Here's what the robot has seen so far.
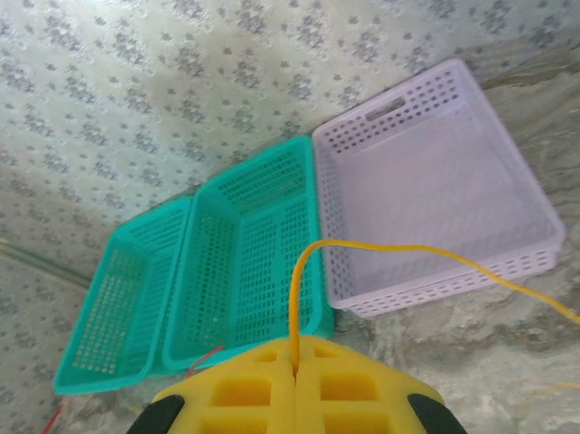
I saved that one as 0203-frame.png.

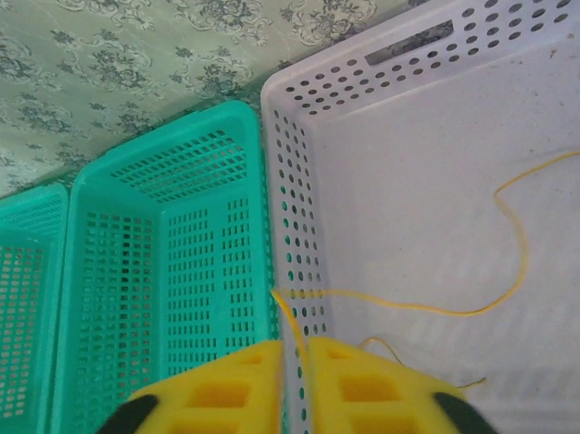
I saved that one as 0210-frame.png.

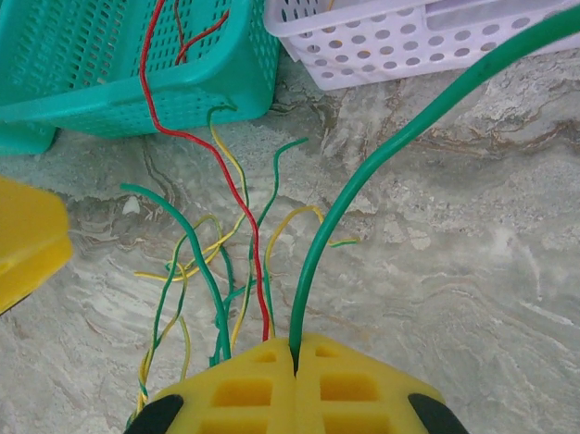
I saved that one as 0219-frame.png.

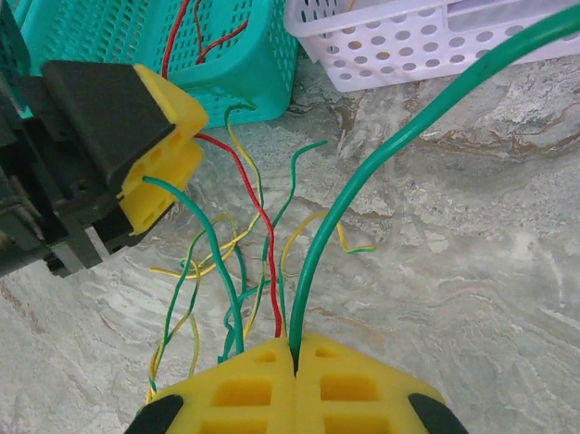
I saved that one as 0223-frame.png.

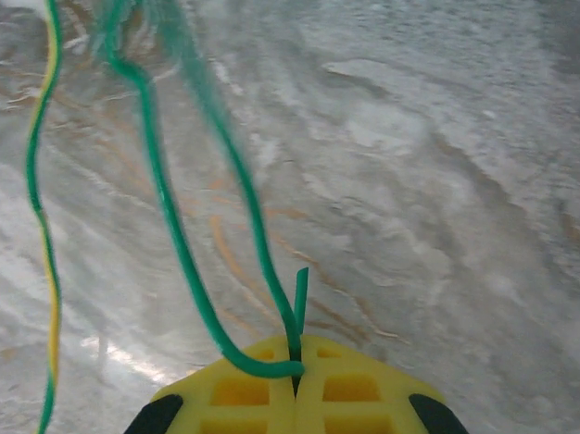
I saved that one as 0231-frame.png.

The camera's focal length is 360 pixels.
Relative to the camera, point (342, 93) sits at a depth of 11.3 cm.
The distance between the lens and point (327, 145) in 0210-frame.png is 36.9 cm.
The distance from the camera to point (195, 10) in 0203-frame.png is 48.7 cm.
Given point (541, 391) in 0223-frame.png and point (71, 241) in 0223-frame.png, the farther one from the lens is point (541, 391) in 0223-frame.png.
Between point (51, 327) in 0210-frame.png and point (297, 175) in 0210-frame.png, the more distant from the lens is point (51, 327) in 0210-frame.png.
